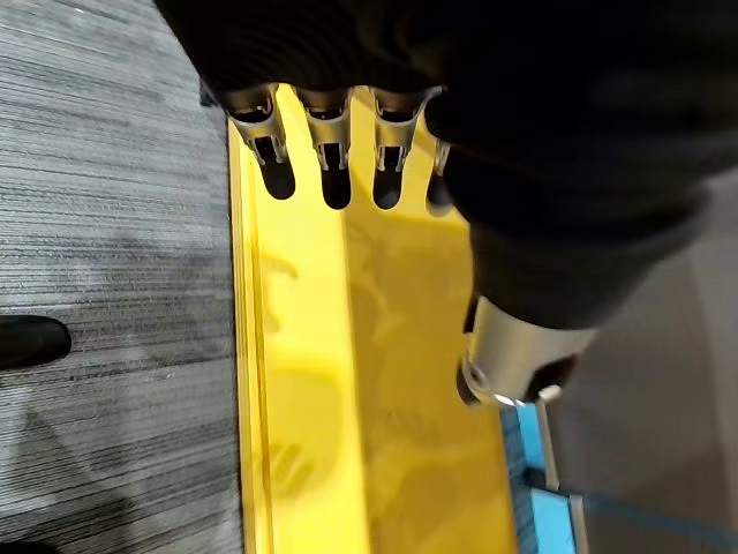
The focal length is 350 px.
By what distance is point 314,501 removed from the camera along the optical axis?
17.77 inches

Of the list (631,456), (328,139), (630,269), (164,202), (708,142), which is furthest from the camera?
(631,456)

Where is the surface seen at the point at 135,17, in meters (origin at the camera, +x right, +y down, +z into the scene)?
(-0.413, -0.454, 0.579)

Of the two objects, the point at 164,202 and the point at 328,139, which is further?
the point at 164,202

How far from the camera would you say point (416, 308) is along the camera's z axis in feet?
1.924

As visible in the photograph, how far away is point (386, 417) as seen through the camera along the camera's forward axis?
52.5cm

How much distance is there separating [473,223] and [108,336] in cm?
58.8

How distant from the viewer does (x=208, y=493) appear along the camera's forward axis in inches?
20.60

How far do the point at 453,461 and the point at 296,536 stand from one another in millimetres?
281

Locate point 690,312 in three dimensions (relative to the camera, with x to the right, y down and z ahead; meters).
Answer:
(0.582, 0.049, 0.644)

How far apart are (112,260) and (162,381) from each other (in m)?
0.197

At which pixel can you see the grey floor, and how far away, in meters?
[104, 232], 0.517 meters

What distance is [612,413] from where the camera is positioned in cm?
77.4

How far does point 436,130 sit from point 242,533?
2.069 feet

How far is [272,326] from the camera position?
0.454m

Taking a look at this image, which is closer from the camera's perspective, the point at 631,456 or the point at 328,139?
the point at 328,139

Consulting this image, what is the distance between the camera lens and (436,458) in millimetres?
568

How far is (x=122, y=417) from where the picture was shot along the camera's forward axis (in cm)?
48.5
